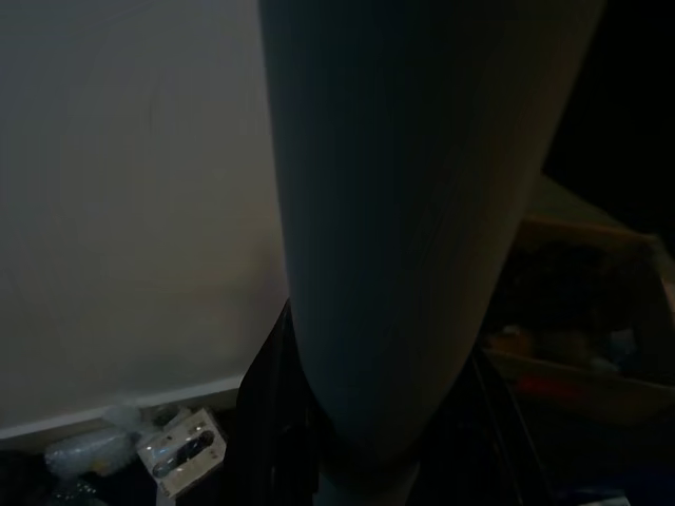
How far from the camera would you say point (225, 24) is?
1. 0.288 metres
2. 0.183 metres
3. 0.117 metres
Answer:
1
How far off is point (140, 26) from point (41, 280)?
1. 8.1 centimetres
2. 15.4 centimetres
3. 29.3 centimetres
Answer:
3
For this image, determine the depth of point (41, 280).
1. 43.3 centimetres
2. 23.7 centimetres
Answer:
1
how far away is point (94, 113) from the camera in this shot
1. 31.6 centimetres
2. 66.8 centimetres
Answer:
1
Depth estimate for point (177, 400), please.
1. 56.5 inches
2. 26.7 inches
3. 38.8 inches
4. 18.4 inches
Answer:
2
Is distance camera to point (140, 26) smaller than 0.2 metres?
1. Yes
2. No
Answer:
2
